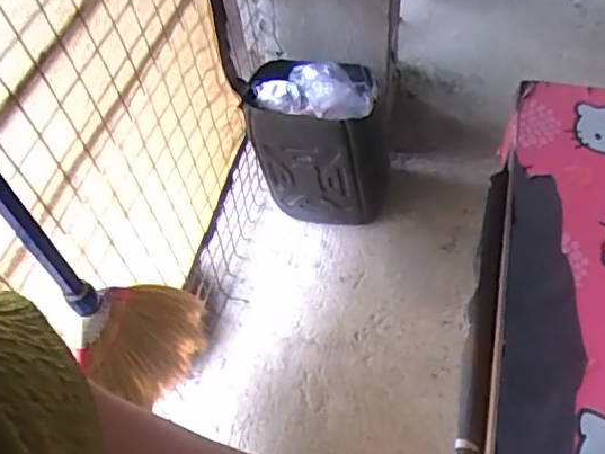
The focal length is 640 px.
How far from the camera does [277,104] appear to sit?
1510 millimetres

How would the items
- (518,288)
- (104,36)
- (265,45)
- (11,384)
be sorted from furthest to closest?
(265,45), (104,36), (518,288), (11,384)

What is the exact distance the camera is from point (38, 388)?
9.26 inches

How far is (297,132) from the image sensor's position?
4.854 feet

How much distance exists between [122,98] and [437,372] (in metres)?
0.88

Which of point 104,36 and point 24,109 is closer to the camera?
point 24,109

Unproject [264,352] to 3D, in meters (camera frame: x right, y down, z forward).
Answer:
(-0.088, 0.291, 1.509)

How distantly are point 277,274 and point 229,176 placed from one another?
0.921 feet

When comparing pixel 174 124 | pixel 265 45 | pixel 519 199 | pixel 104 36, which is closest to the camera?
pixel 519 199

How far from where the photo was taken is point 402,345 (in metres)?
1.48

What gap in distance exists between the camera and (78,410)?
0.25 m

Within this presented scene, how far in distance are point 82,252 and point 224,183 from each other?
0.57 meters

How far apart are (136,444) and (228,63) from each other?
1178mm

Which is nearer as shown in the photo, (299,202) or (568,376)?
(568,376)

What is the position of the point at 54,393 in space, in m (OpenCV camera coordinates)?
(-0.091, 0.061, 0.243)

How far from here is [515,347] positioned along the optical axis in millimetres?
472

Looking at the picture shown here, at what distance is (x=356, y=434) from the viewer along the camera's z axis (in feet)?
4.61

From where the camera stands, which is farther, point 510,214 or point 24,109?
point 24,109

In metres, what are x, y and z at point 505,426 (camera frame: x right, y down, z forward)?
(0.140, 0.137, 0.436)

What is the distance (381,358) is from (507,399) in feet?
3.37

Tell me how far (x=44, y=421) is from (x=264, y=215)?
5.038 ft

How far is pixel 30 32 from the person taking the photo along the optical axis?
0.80 meters

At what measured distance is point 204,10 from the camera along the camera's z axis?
1.22 metres
